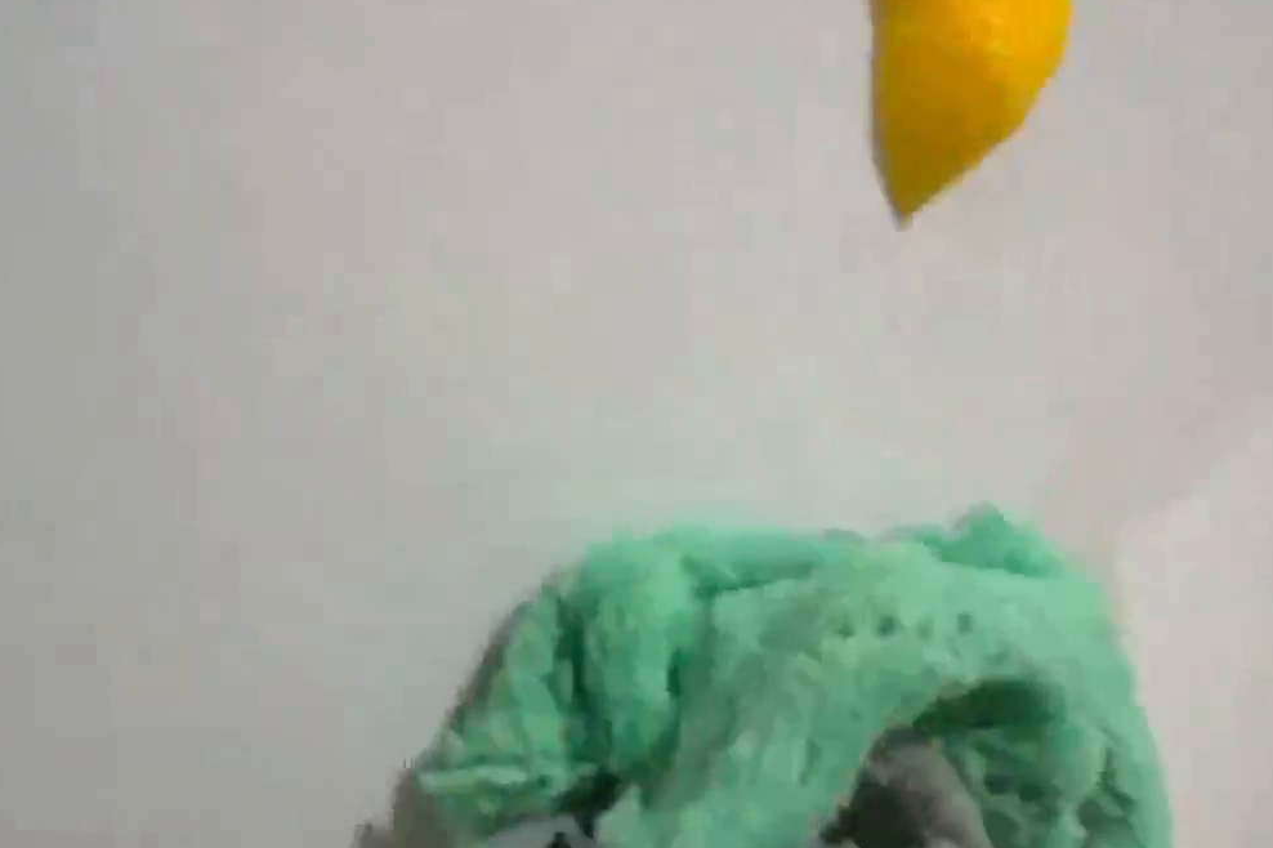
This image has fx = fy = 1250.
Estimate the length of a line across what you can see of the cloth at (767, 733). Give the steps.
Actual size ≈ 6.7 cm
Edges: (461, 690), (1166, 790)
Size in the image = √((1166 - 461)² + (790 - 690)²) = 712 px
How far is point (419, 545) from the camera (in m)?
0.105
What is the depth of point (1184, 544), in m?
0.228
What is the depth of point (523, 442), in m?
0.111
